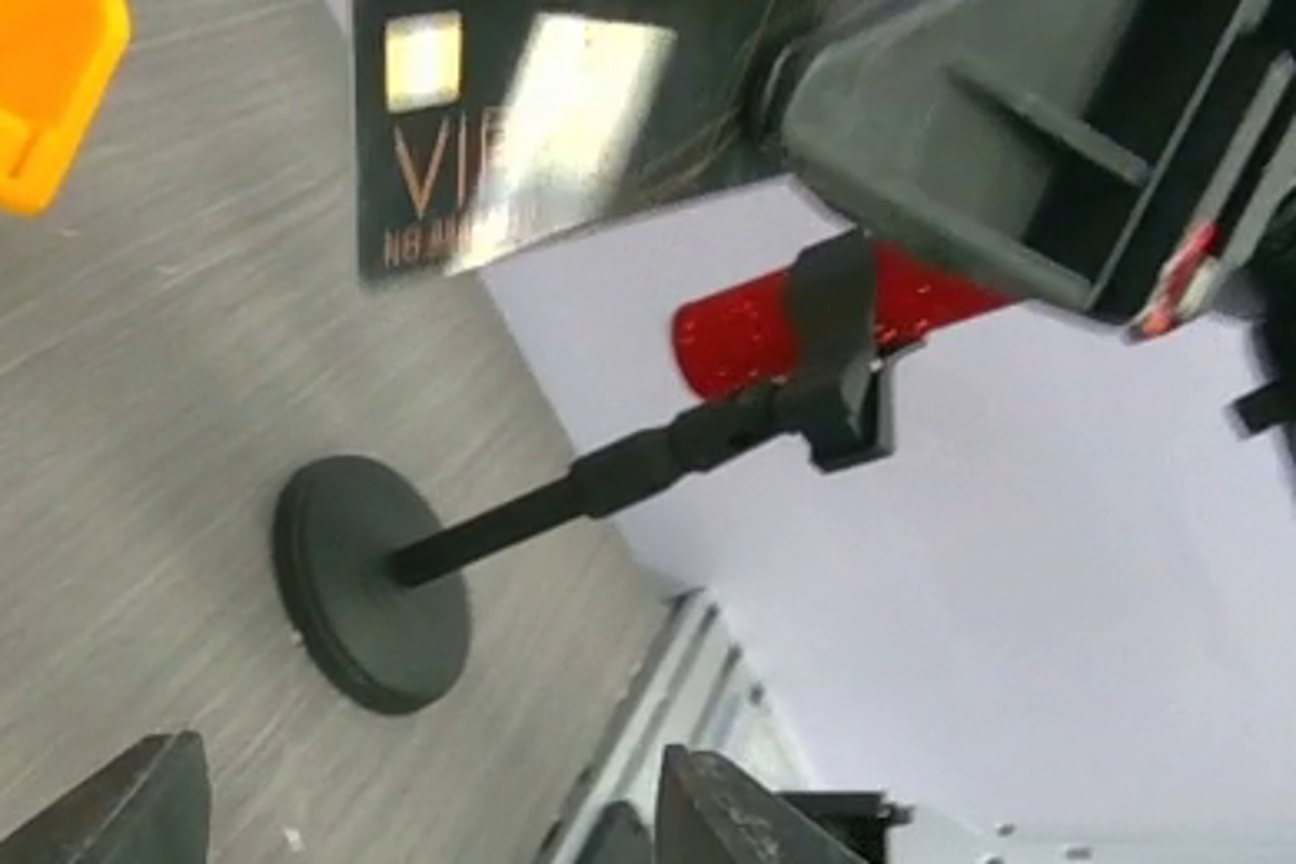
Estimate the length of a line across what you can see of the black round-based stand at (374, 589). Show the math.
True span: about 10.5 cm
Opposite edges: (313, 467), (430, 702)
Span in pixels = sqrt((430 - 313)^2 + (702 - 467)^2) = 263 px
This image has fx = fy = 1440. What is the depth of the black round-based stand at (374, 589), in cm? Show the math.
Distance from the camera = focal length * true span / span in pixels = 1440 * 10.5 / 263 = 57.5 cm
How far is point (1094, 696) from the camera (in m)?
0.81
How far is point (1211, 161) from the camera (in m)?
0.24
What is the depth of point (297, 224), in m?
0.65
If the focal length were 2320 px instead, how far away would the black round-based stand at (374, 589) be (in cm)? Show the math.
Distance from the camera = focal length * true span / span in pixels = 2320 * 10.5 / 263 = 92.6 cm
